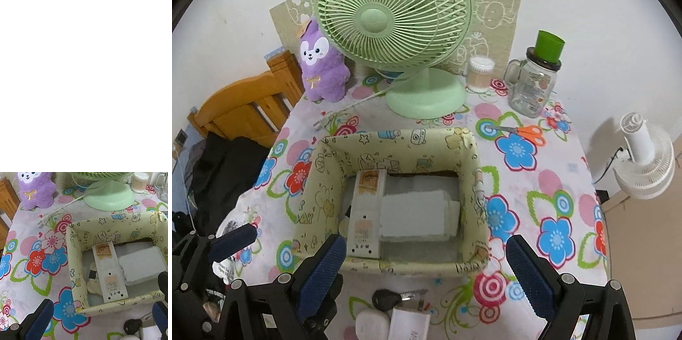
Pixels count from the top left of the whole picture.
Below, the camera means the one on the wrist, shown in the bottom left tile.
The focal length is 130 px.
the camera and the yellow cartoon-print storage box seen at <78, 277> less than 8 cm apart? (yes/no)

no

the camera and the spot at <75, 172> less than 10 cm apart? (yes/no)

no

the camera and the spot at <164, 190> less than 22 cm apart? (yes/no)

no

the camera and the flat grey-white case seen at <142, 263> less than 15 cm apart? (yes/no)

no

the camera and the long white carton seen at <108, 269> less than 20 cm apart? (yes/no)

no

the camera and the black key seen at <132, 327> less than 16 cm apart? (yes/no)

no

